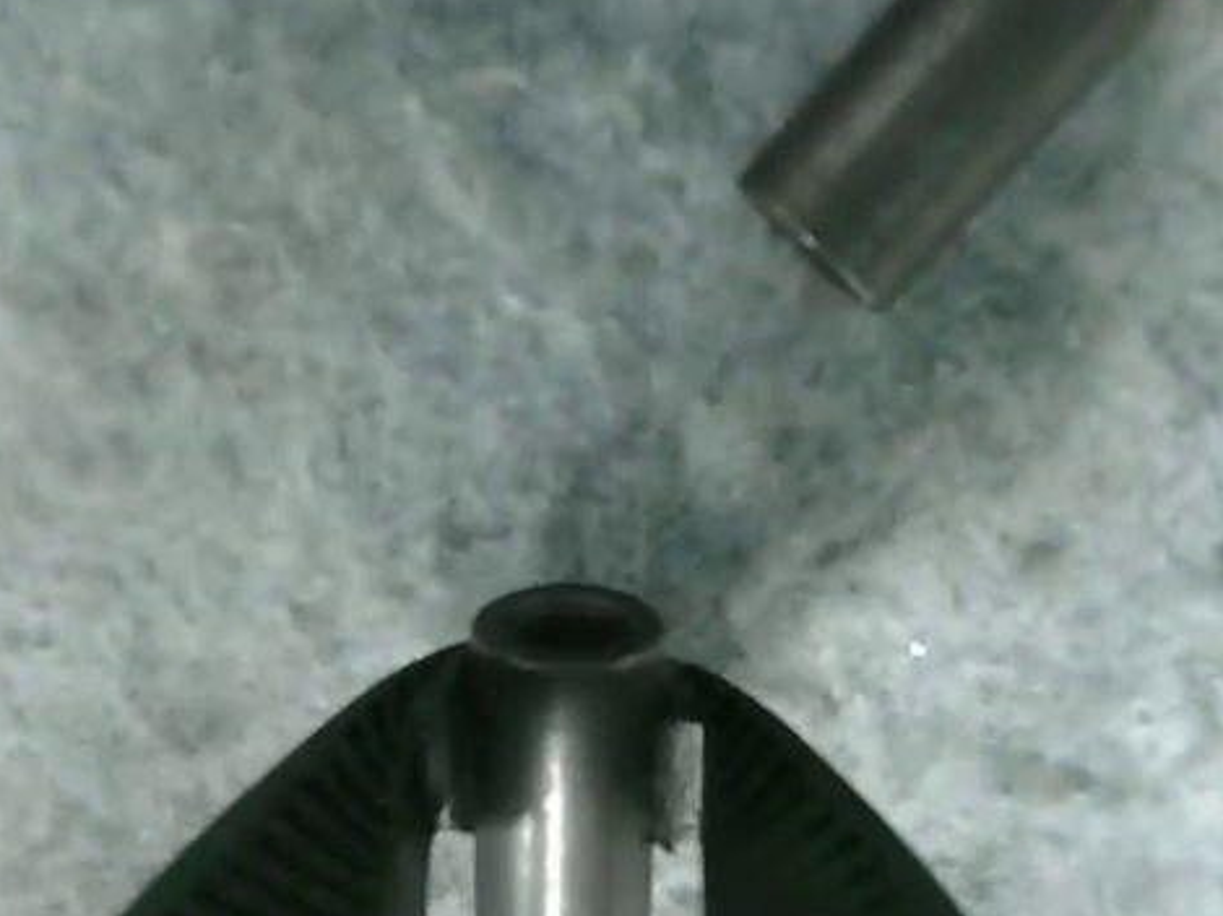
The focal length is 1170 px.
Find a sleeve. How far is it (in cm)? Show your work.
Position in the image: (555, 860)
Endpoints: (446, 774), (659, 792)
Span in the image = √((659 - 446)² + (792 - 774)²) = 214 px
Physical span ≈ 2.0 cm
Depth = focal length · physical span / span in the image = 1170 · 2.0 / 214 = 10.9 cm
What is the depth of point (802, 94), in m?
0.110
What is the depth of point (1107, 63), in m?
0.103
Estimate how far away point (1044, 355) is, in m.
0.118
